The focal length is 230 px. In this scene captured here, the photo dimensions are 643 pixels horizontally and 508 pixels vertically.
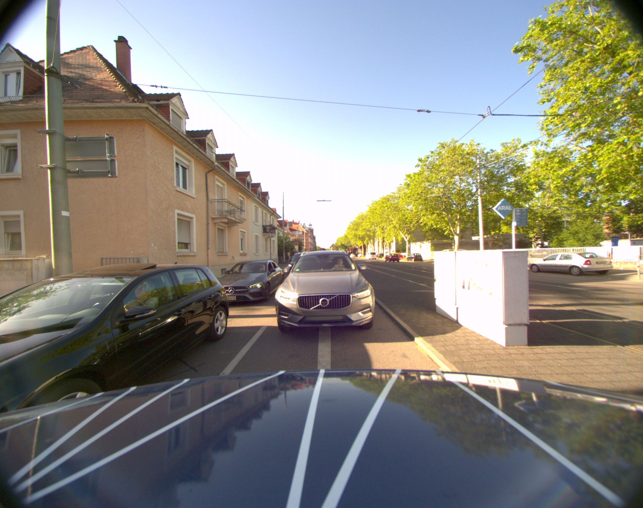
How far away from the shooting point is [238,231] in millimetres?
19048

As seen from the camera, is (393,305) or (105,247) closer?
(393,305)

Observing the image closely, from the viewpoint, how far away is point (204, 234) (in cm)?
1366

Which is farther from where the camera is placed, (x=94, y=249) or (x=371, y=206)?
(x=371, y=206)

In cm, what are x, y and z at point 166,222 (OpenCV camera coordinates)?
(-722, -158, 1046)

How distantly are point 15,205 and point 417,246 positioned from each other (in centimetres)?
5286

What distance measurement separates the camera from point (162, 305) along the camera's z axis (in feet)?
10.2

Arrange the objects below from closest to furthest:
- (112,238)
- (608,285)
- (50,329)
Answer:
(50,329) → (112,238) → (608,285)

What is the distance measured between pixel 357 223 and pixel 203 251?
67.1 meters

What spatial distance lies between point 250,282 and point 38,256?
371 inches

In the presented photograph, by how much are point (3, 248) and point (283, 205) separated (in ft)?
102

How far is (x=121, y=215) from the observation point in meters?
9.20

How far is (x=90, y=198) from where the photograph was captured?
30.2 feet

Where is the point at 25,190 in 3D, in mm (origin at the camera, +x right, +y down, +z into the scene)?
(-12127, -2702, 9208)

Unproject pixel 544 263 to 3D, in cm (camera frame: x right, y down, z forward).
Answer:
(1535, 48, 1567)

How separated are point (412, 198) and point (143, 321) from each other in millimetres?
28475

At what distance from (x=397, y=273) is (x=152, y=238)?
46.2 feet

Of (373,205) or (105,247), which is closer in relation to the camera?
(105,247)

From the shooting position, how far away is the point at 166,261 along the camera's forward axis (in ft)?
33.9

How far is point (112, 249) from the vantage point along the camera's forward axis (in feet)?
30.3

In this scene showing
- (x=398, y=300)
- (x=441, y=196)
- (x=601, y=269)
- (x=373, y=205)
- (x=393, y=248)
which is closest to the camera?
(x=398, y=300)

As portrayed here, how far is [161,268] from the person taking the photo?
1005 cm

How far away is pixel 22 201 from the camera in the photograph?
919 centimetres
